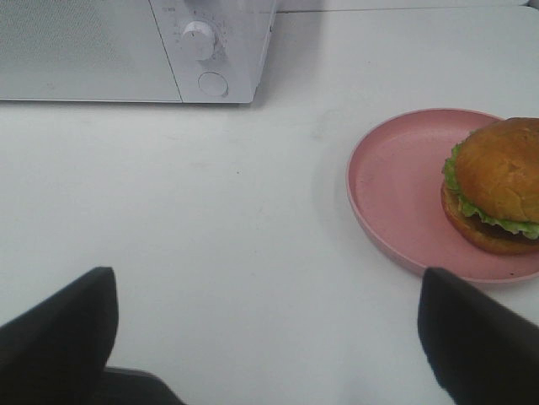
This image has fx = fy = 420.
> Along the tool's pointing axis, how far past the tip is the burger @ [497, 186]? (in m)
0.197
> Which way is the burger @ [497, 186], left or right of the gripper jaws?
right
